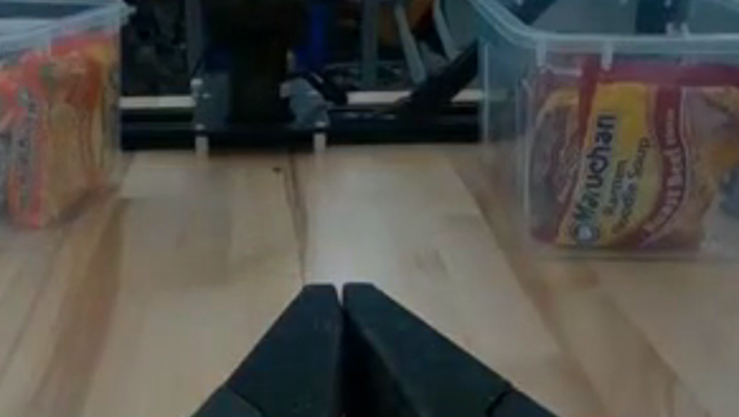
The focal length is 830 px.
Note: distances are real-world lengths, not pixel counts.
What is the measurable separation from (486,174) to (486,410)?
634 millimetres

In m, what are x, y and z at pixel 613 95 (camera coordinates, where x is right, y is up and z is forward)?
(0.144, 0.068, 0.508)

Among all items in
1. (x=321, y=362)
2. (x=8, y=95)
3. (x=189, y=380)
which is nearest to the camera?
(x=321, y=362)

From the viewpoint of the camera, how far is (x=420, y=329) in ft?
0.300

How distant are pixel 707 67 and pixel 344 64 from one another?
101.14 inches

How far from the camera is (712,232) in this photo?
0.566 m

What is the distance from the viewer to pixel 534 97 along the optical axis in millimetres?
518

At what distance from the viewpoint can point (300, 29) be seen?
0.716m

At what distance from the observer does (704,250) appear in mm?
571

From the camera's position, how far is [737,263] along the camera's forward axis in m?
0.561

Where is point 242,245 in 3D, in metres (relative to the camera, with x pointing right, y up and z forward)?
(-0.088, -0.025, 0.560)

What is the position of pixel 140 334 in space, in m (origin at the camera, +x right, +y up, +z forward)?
(-0.128, -0.070, 0.451)

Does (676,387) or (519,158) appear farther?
(519,158)

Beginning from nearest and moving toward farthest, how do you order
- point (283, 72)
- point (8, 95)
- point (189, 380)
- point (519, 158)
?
1. point (189, 380)
2. point (8, 95)
3. point (519, 158)
4. point (283, 72)

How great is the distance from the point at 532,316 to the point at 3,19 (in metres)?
0.484

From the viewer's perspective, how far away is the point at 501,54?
0.583 metres

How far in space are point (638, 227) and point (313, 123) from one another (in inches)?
12.21

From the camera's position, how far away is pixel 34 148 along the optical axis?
545mm

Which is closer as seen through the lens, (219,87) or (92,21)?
(92,21)

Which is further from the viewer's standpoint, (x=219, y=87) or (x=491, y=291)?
(x=219, y=87)

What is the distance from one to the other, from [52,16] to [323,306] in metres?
0.622

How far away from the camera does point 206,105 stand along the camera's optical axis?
2.535 feet

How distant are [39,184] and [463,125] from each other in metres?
0.393
